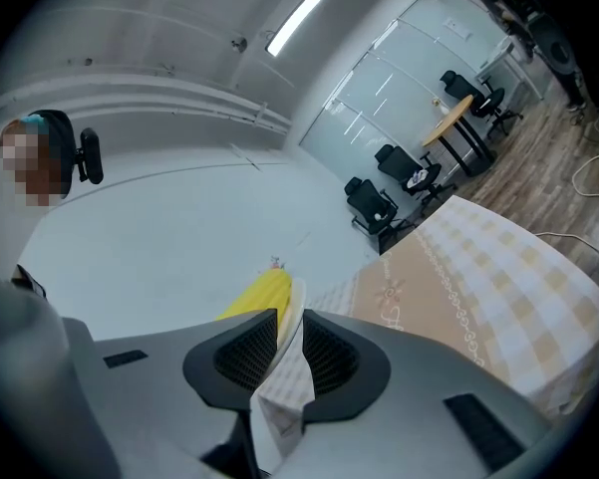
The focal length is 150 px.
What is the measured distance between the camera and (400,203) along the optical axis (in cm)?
222.5

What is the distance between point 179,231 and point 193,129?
1852mm

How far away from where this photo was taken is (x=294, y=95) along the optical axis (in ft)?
7.041

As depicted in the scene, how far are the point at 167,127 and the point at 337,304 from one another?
2.405m

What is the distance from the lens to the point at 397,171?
1.933 metres

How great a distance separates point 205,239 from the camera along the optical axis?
31.35 inches

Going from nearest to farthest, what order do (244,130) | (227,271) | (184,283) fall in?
1. (184,283)
2. (227,271)
3. (244,130)

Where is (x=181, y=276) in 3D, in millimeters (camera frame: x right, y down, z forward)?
(-560, 181, 603)

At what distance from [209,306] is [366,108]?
3.129 meters

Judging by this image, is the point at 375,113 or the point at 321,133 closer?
the point at 375,113

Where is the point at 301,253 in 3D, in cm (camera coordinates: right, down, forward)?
(1.6, 11.0, 118.1)

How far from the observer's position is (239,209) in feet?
3.628

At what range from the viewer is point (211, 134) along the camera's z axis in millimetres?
1713

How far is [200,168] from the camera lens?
113.8 cm

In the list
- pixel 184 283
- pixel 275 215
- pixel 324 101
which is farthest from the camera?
pixel 324 101

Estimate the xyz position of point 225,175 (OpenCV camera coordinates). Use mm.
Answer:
(-694, -602, 1272)

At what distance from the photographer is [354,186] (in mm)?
2374

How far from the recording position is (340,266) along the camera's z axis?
53.55 inches

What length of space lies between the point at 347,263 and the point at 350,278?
76.7 cm

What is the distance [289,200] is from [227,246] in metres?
0.948

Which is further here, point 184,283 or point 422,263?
point 184,283

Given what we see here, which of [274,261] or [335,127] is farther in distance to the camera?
[335,127]

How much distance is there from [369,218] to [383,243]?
46.7cm
